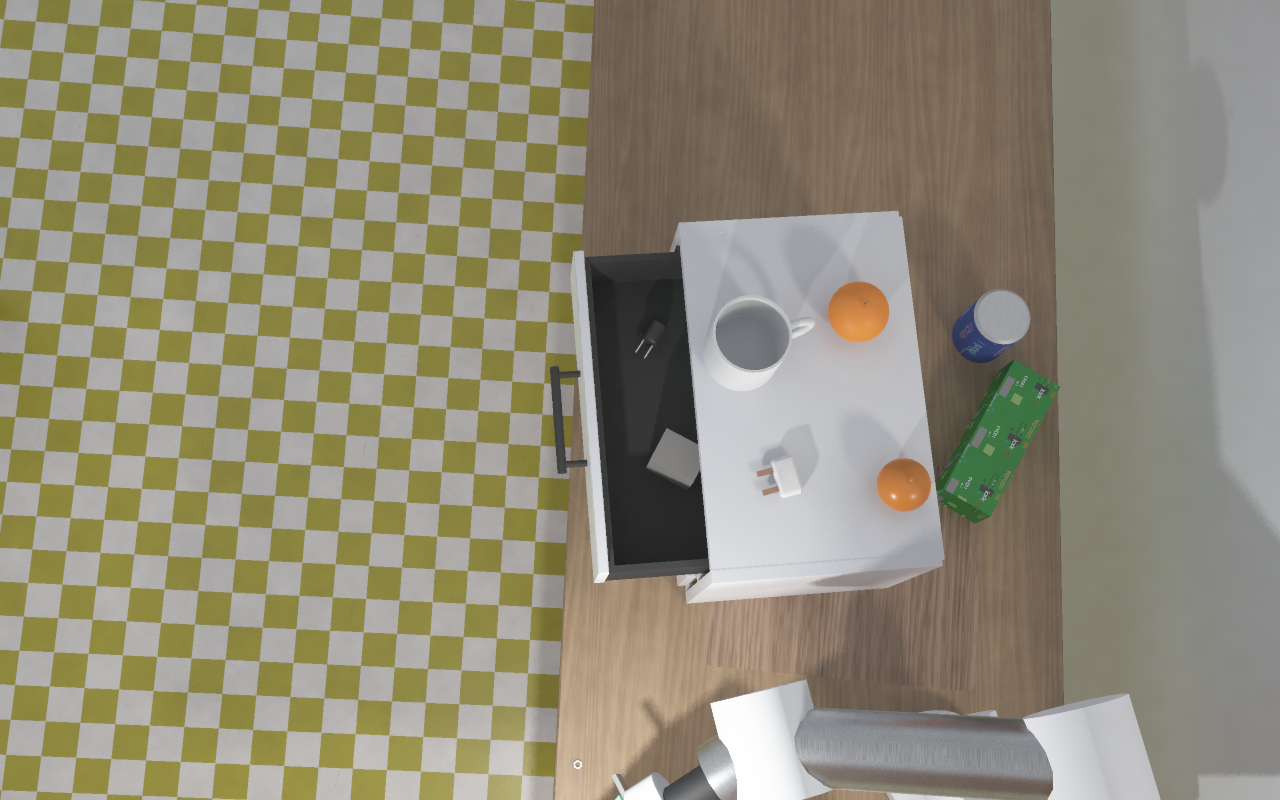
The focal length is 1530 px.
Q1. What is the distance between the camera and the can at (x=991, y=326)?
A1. 1.96 meters

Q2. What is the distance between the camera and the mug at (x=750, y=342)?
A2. 1.77 meters

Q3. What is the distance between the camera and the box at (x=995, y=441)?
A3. 1.97 meters

